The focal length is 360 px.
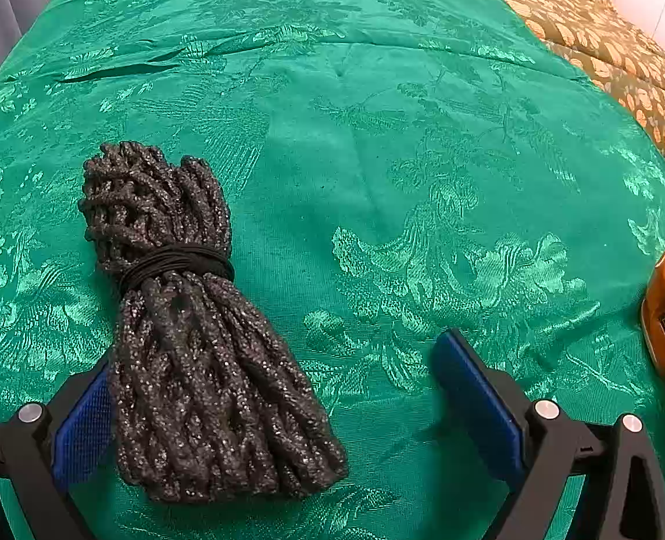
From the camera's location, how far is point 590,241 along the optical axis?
153 millimetres

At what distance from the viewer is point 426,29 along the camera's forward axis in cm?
26.8

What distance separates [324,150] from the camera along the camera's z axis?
16.3 cm

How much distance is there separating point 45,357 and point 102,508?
0.195 feet

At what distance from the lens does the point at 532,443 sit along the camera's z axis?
0.064m

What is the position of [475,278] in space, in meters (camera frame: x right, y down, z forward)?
(0.057, 0.004, 0.133)

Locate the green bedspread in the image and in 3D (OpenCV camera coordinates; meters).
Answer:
(380, 84), at (0.033, -0.115, 0.201)

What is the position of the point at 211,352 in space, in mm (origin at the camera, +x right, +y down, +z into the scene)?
(-27, 19, 76)

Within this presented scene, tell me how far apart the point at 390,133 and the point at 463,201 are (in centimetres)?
5.3

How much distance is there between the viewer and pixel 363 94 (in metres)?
0.193

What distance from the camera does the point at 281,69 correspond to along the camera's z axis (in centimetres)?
20.0

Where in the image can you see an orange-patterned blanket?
(642, 84)

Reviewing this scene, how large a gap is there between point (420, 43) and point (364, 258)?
0.226 m

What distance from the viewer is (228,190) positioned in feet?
0.474

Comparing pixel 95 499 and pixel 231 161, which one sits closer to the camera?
pixel 95 499

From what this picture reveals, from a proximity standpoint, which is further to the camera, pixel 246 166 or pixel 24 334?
pixel 246 166

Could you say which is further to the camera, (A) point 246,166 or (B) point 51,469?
(A) point 246,166

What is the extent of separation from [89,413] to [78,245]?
85 mm

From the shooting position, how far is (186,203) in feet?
0.342
